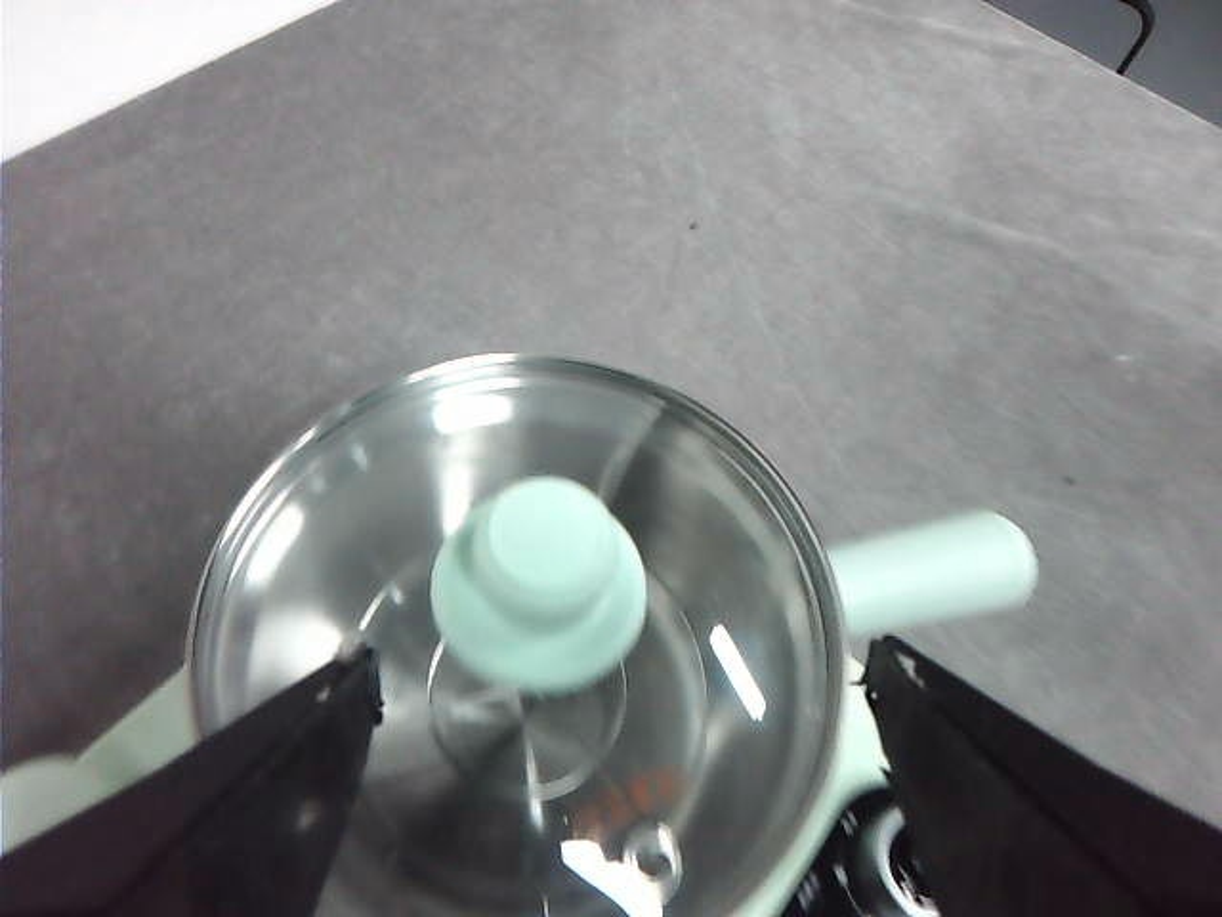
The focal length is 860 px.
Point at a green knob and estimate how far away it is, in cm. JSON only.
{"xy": [539, 583], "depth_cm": 18.1}
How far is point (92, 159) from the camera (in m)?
0.461
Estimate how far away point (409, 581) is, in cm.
23.3
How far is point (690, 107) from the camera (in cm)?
55.6
